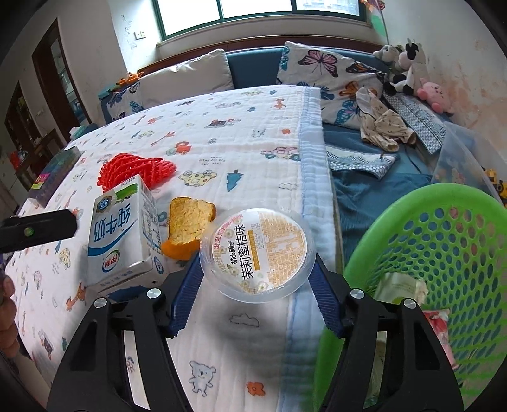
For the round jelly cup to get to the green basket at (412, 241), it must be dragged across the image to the right.
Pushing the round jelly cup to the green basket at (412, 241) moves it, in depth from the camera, farther
